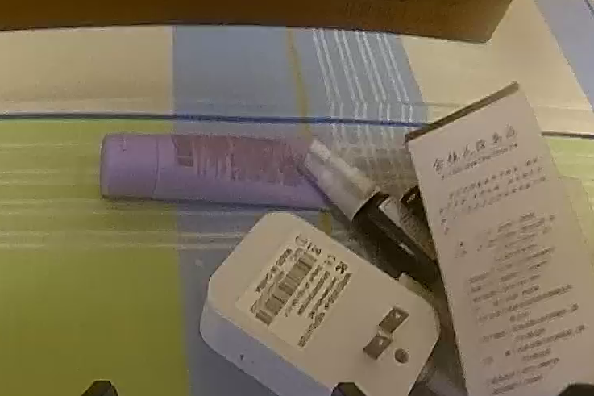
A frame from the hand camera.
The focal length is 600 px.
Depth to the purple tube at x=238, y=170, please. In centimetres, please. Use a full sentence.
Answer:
In camera coordinates, the purple tube at x=238, y=170 has a depth of 27.3 centimetres.
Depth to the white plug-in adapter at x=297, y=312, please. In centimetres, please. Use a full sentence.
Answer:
In camera coordinates, the white plug-in adapter at x=297, y=312 has a depth of 22.2 centimetres.
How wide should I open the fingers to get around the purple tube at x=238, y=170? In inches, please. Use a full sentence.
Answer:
The purple tube at x=238, y=170 is roughly 1.2 inches across.
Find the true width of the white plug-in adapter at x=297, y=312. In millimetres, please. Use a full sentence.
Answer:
Side to side, the width of the white plug-in adapter at x=297, y=312 is about 86 millimetres.
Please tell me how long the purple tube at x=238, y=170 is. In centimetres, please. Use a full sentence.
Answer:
Judging from the image, the purple tube at x=238, y=170 is about 9.6 centimetres long.
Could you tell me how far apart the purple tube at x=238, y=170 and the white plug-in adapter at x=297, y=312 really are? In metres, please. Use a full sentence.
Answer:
As the crow flies, the purple tube at x=238, y=170 to the white plug-in adapter at x=297, y=312 is 0.080 metres.
